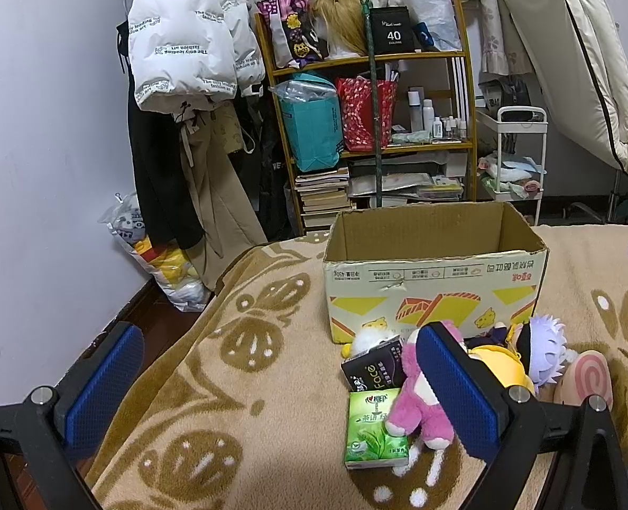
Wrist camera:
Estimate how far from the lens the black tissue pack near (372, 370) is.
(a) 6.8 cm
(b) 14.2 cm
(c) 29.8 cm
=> (c)
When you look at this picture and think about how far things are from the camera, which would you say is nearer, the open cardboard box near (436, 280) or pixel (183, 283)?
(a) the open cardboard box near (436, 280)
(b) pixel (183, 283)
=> (a)
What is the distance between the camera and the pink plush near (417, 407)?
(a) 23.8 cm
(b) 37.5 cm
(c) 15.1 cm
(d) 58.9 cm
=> (a)
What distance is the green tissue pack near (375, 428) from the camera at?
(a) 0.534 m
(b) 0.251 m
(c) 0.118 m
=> (b)
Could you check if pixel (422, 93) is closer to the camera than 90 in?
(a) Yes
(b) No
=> (a)
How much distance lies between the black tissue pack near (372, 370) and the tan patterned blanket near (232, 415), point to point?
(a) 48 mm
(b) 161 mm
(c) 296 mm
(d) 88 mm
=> (b)
